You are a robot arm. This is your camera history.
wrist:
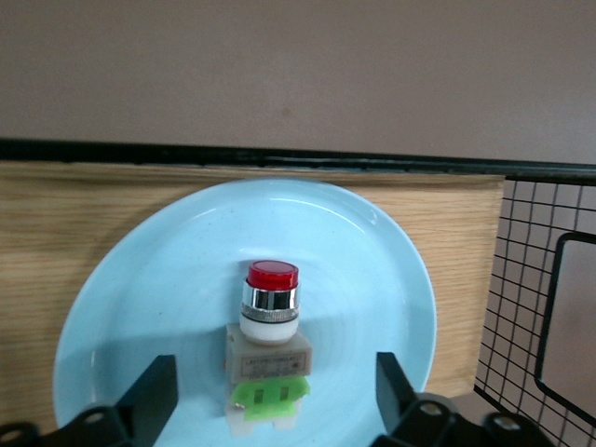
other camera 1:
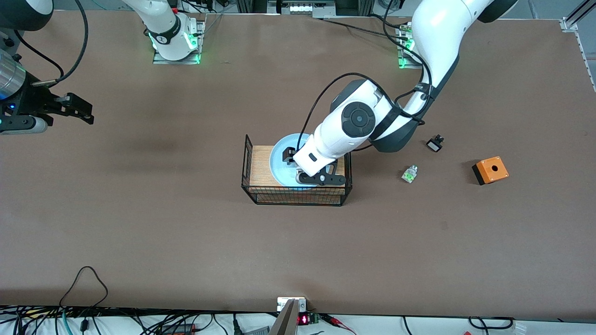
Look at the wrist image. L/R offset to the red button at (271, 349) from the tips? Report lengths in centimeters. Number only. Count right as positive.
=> -0.3
